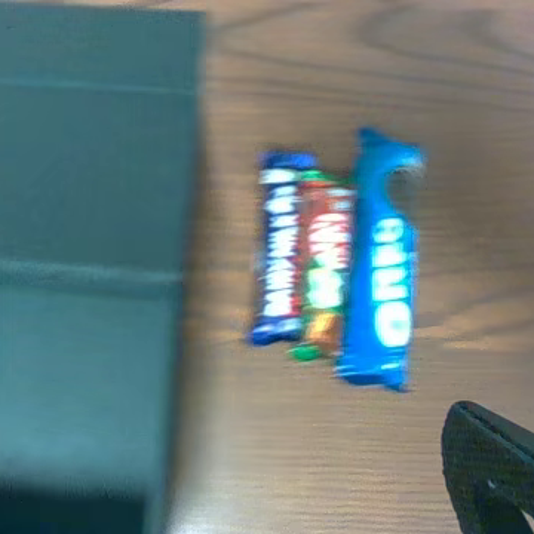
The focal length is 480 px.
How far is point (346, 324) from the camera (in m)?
0.336
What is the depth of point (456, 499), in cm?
8.8
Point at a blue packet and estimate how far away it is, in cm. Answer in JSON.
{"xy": [373, 361], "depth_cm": 32.5}
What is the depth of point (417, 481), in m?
0.341
